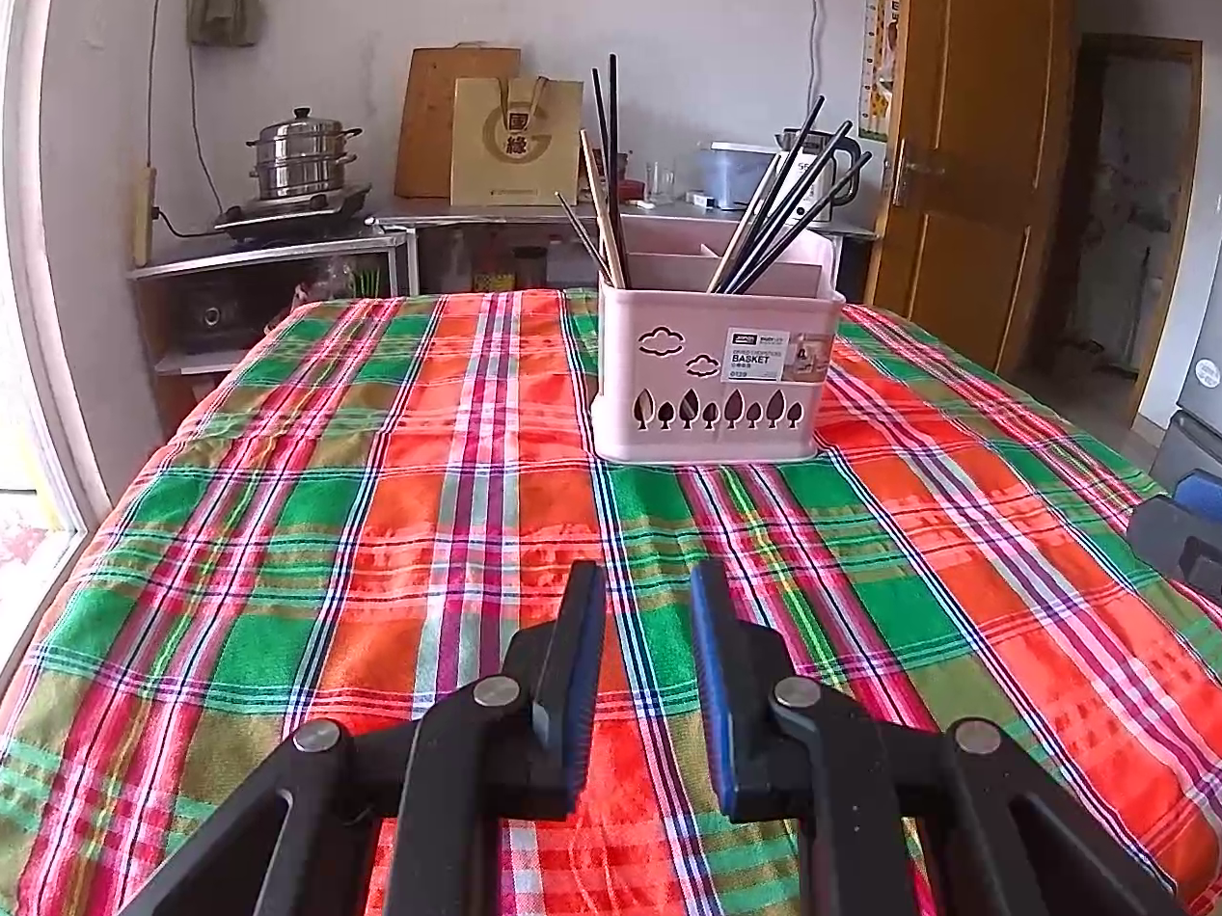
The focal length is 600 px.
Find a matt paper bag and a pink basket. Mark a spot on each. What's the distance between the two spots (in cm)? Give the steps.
Matt paper bag: pixel (512, 129), depth ≈ 124.9 cm
Pink basket: pixel (705, 378), depth ≈ 35.1 cm
Offset in the image plane ≈ 75.8 cm
Depth offset = 124.9 − 35.1 = 89.8 cm
Total distance = √(offset in the image plane² + depth offset²) = √(75.8² + 89.8²) = 117.5 cm
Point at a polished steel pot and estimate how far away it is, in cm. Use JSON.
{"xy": [303, 156], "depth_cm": 111.2}
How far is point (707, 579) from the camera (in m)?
0.109
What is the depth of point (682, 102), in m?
1.544
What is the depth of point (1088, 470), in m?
0.381
